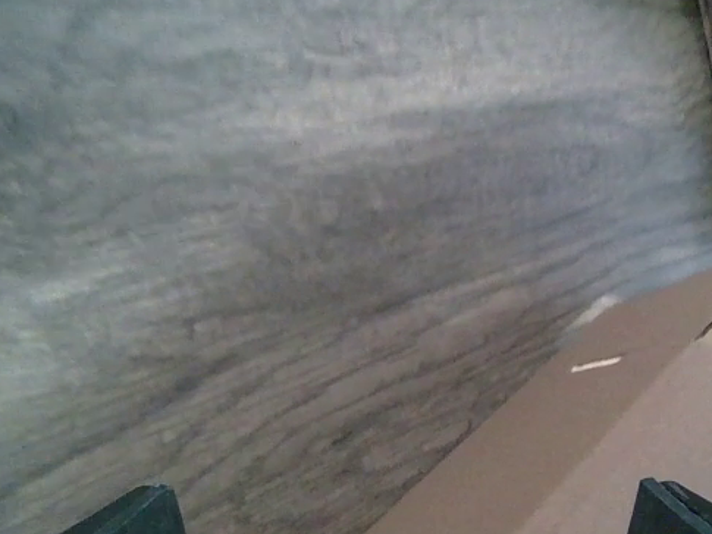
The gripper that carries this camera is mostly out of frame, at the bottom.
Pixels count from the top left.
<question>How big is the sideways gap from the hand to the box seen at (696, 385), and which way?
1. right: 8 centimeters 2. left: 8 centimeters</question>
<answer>1</answer>
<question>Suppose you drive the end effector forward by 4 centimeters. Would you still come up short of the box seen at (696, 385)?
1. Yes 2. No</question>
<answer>1</answer>
